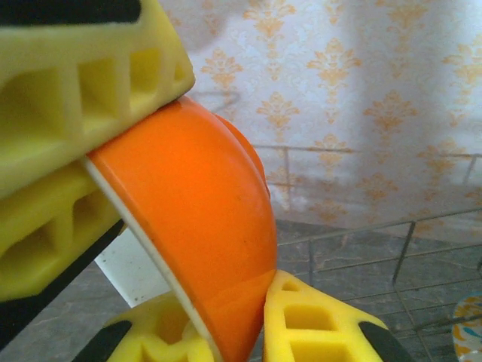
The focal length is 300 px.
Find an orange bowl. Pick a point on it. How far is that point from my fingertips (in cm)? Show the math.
Where the fingertips would meet: at (245, 289), depth ~ 9.3 cm
Orange bowl: at (181, 176), depth ~ 6.0 cm
Ahead = object depth - fingertip depth = 6.0 - 9.3 = -3.3 cm
Right of the fingertips ~ -1.3 cm
Down from the fingertips ~ -3.6 cm
Distance = sqrt(ahead**2 + right**2 + down**2) = sqrt((-3.3)**2 + (-1.3)**2 + (-3.6)**2) = 5.1 cm
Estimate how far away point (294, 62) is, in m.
0.356
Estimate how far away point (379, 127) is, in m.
0.378
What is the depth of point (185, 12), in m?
0.355
